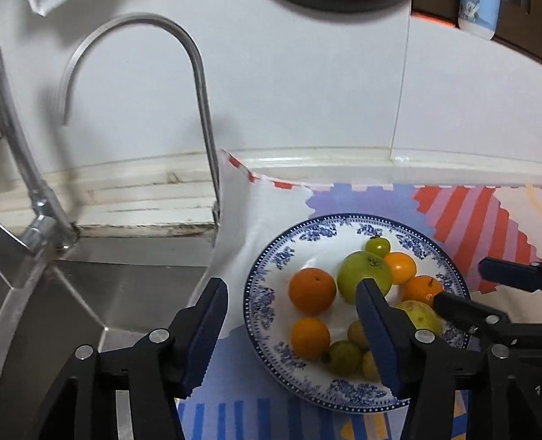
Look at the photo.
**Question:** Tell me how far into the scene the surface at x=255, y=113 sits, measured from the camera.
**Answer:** Roughly 315 millimeters from the viewpoint.

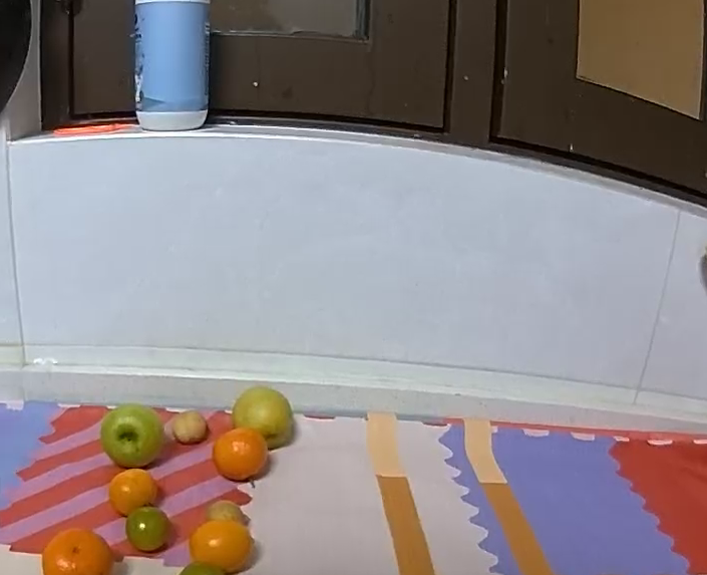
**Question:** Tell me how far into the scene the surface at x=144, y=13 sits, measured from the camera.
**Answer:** Roughly 445 millimeters from the viewpoint.

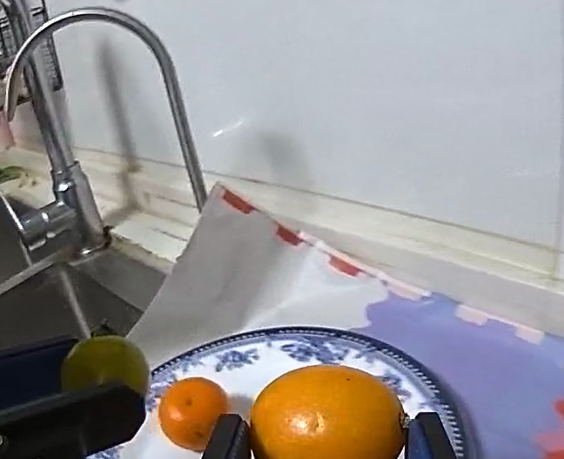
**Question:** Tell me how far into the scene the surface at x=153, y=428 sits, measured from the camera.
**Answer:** Roughly 303 millimeters from the viewpoint.

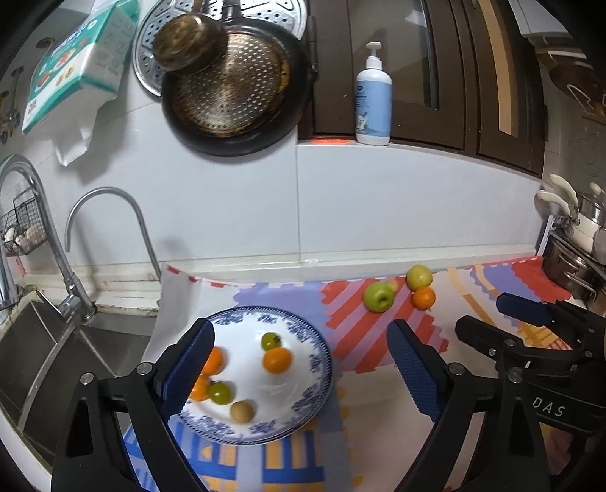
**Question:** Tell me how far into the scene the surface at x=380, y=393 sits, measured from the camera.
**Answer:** Roughly 233 millimeters from the viewpoint.

